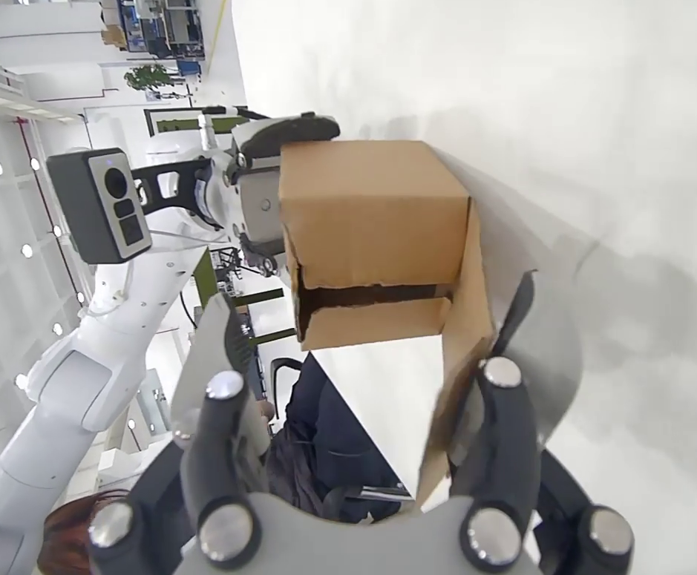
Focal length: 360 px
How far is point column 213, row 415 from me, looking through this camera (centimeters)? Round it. 8 cm
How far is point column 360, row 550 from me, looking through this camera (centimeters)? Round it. 5 cm
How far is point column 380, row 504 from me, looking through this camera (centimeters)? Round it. 80 cm
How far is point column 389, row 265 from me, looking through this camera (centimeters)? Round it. 16 cm
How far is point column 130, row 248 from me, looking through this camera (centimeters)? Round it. 24 cm
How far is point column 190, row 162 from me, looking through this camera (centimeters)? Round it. 30 cm
